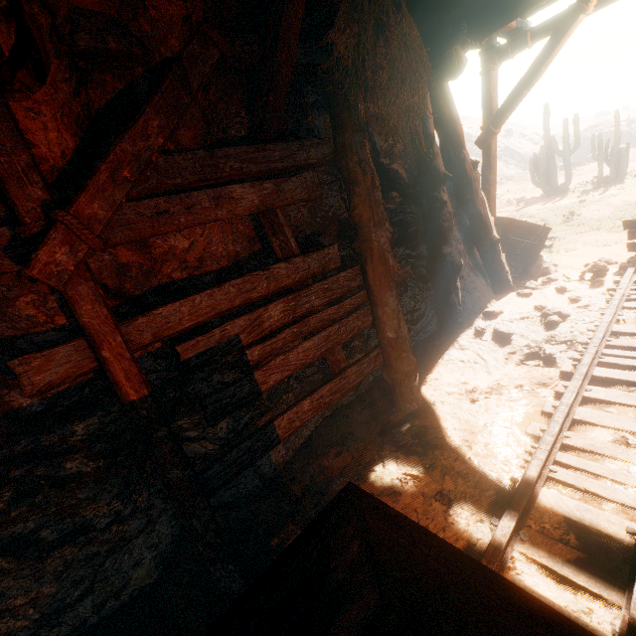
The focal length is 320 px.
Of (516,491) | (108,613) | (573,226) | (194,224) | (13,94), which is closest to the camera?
(13,94)

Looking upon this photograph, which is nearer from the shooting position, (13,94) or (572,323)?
(13,94)

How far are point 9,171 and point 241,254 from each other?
1.69 metres

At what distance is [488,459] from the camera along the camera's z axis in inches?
117

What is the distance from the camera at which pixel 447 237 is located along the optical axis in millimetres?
4742

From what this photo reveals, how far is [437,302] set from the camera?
5227 mm

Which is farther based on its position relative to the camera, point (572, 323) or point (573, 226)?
point (573, 226)

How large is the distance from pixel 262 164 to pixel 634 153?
37.5 metres

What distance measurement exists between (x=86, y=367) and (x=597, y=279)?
806 centimetres

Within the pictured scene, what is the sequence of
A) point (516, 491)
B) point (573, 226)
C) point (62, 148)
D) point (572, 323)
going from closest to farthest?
point (62, 148) → point (516, 491) → point (572, 323) → point (573, 226)

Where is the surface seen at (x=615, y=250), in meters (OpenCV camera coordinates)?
(7.95, -1.79, 8.49)

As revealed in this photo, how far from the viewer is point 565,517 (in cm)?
238

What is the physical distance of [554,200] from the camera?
19.1 meters

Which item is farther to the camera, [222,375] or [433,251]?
[433,251]

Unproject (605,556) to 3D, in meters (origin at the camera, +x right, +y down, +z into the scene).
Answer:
(1.92, 1.60, 2.12)

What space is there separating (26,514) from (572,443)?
4532mm

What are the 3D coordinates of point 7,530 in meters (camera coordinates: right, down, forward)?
(-2.24, 1.53, 2.29)

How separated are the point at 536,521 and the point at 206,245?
135 inches

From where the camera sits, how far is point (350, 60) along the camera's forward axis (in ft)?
7.90

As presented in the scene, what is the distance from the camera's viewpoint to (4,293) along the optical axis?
76.5 inches

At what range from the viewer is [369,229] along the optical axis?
128 inches

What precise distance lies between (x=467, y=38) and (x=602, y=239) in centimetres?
907

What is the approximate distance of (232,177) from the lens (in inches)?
100
